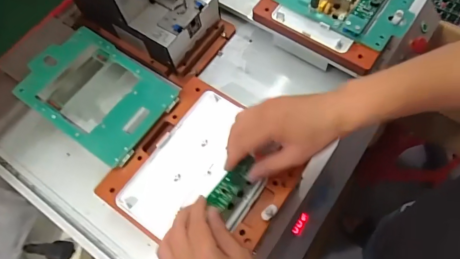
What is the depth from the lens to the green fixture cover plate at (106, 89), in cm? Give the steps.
Opposite edges: (37, 54), (145, 134)
Physical size across the line of sight ≈ 18.3 cm
Apparent size = √((145 - 37)² + (134 - 54)²) = 134 px
Focal length ≈ 350 px
Distance from the camera = focal length × physical size / apparent size = 350 × 18.3 / 134 = 47.8 cm
